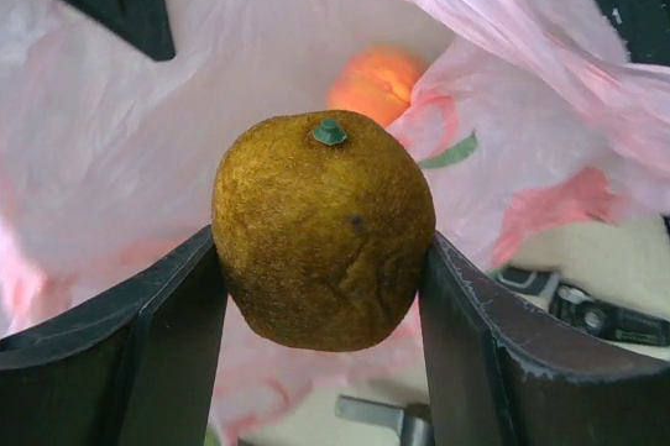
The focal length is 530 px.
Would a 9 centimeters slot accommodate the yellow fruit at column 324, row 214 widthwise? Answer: Yes.
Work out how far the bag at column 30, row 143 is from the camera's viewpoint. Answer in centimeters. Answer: 27.5 centimeters.
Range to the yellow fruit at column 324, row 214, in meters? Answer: 0.111 meters.
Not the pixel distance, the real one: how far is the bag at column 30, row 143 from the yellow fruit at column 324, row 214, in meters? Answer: 0.232 meters.
